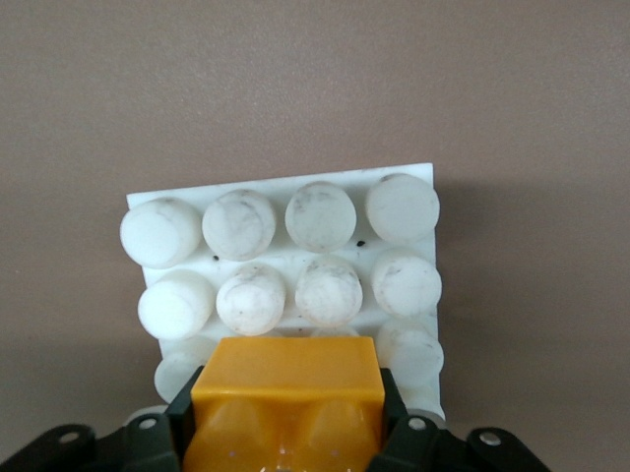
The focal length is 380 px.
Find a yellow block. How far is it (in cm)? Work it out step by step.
Position in the image: (283, 403)
Endpoints: (193, 404), (382, 404)
Span in pixels = 382 - 193 = 189 px
Physical span ≈ 6.1 cm
Distance from the camera = focal length * physical span / span in pixels = 380 * 6.1 / 189 = 12.3 cm
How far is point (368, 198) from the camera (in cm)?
15.1
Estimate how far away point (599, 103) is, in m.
0.156
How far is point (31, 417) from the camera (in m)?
0.193
